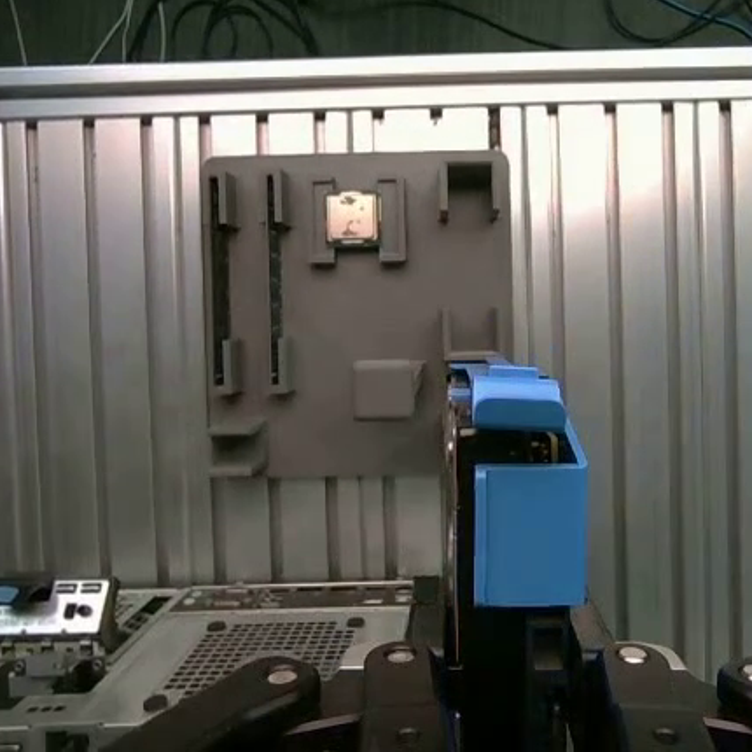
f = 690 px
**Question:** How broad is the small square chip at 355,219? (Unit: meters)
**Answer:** 0.03m.

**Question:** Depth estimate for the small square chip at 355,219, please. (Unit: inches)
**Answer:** 18in.

